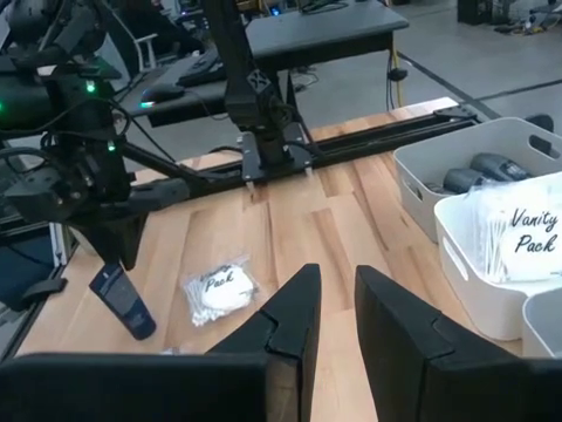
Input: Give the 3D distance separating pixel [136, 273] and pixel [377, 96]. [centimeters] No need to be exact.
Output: 303
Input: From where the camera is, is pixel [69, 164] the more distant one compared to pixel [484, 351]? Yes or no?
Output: Yes
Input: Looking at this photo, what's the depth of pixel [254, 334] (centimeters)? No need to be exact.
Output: 6
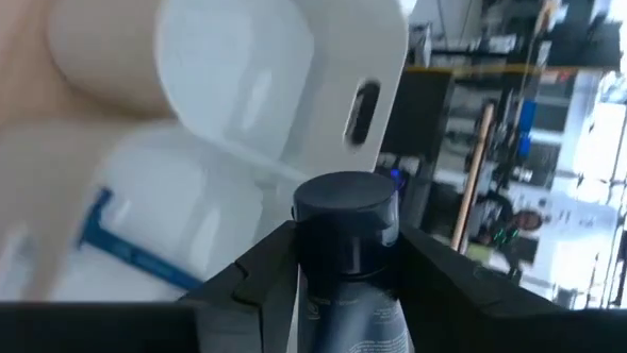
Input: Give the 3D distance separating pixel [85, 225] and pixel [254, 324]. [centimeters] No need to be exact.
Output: 13
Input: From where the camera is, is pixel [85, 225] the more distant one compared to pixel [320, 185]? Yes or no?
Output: Yes
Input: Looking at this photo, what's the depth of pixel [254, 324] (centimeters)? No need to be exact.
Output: 6
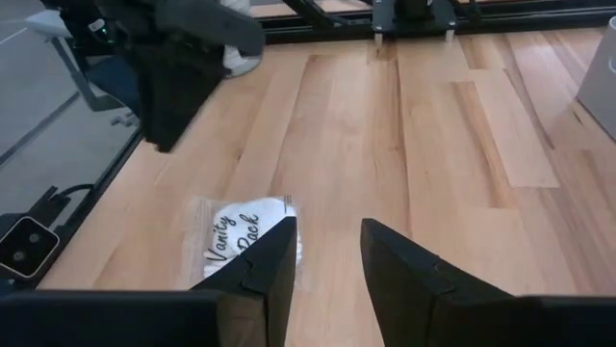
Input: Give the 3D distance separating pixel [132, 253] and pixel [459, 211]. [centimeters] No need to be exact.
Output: 31
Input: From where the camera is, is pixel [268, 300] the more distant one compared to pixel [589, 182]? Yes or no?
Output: No
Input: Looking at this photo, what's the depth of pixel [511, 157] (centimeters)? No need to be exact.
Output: 31
